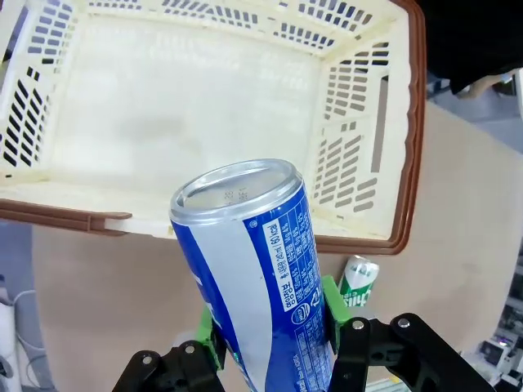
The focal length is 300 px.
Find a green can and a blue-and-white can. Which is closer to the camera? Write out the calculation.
Green can: at (357, 282), depth ≈ 45.0 cm
Blue-and-white can: at (254, 270), depth ≈ 9.5 cm
Compare the depths: 9.5 < 45.0
Closer to the camera: blue-and-white can
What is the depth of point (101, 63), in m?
0.315
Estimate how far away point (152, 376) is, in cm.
9.0
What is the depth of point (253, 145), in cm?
39.2
